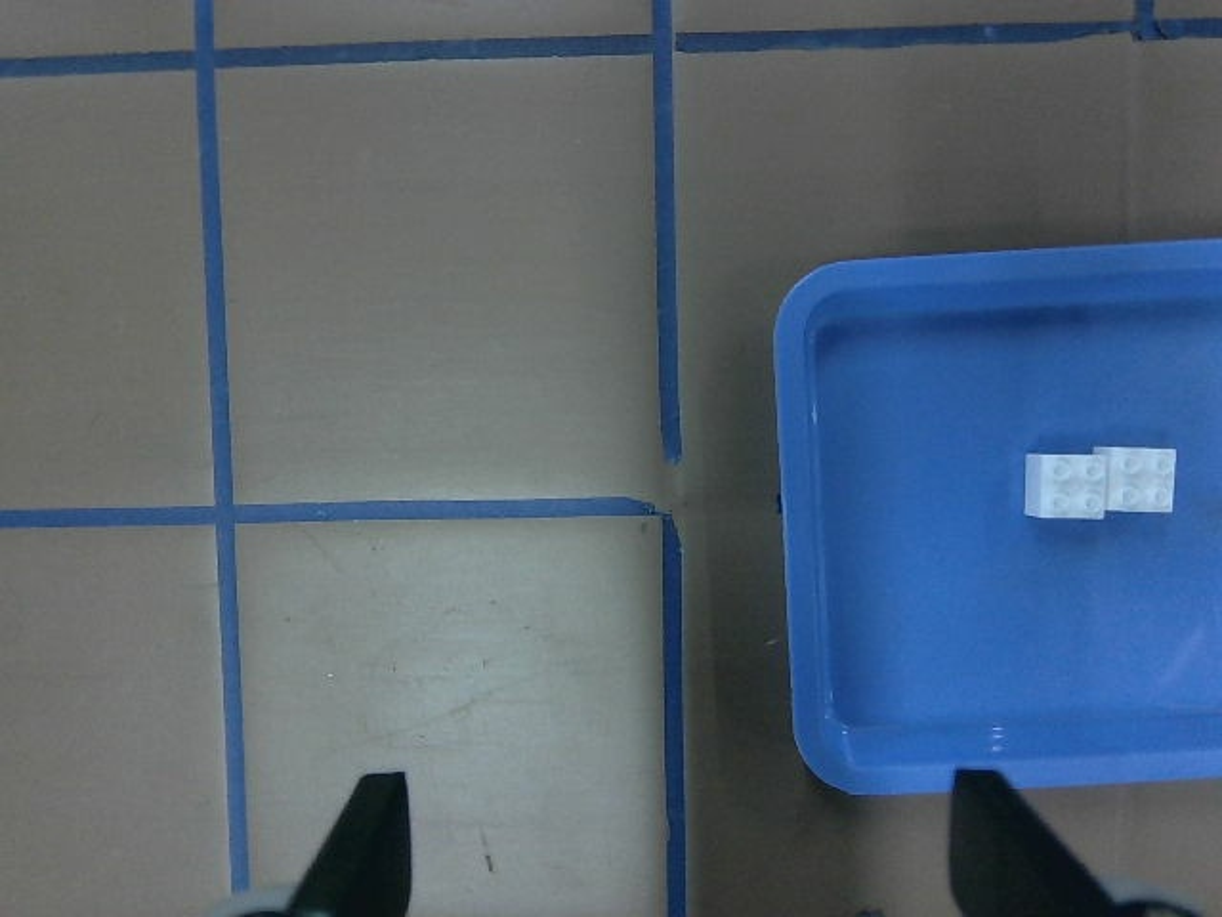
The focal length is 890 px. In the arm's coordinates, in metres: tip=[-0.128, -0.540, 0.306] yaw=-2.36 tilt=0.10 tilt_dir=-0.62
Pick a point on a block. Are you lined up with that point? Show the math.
Block: at (1066, 486)
Spot straight below the gripper: (655, 563)
Gap right in the picture: about 0.207 m
Gap up in the picture: about 0.037 m
Picture right, in the arm's axes = (cos(yaw), sin(yaw)) = (cos(-2.36), sin(-2.36)) = (-0.710, -0.704)
Picture up, in the arm's axes = (-sin(yaw), cos(yaw)) = (0.704, -0.710)
Move = gap right * picture right + gap up * picture up = 0.207 * (-0.710, -0.704) + 0.037 * (0.704, -0.710) = (-0.121, -0.172) m
Goal = tip + move = (-0.128, -0.540) + (-0.121, -0.172) = (-0.249, -0.712) m
Distance to move = sqrt((-0.121)^2 + (-0.172)^2) = 0.210 m
Lined up (within 0.02 m)? 0.210 >= 0.02, so no
